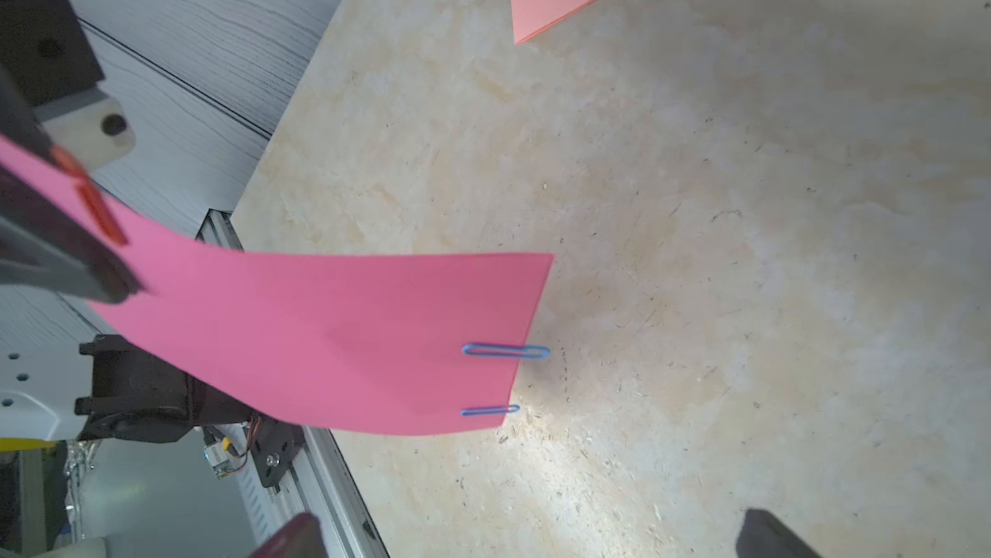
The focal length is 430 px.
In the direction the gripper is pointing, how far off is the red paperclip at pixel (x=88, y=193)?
14 mm
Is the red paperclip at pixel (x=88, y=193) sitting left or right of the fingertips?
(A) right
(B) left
B
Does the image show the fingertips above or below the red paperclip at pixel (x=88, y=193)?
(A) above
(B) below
B
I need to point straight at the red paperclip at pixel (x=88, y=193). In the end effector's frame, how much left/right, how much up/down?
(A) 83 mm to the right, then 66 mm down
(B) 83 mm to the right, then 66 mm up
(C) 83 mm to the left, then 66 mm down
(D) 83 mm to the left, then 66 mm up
D
